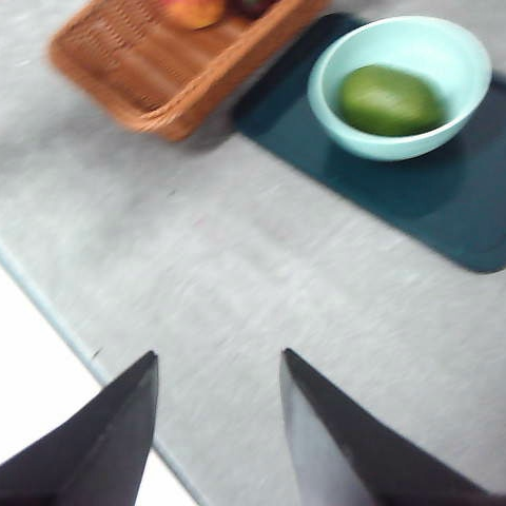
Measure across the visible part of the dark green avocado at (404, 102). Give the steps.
True size ~ 7.8 cm
Edge pixels: (338, 97), (444, 106)
Size in pixels = sqrt((444 - 338)**2 + (106 - 97)**2) = 106 px
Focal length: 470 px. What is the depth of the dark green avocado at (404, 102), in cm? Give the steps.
Distance = focal length * true size / size in pixels = 470 * 7.8 / 106 = 34.6 cm
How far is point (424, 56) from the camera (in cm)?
38.2
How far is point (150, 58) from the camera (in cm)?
51.5
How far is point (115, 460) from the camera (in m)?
0.09
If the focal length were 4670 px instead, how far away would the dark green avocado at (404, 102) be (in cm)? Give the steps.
Distance = focal length * true size / size in pixels = 4670 * 7.8 / 106 = 343.6 cm
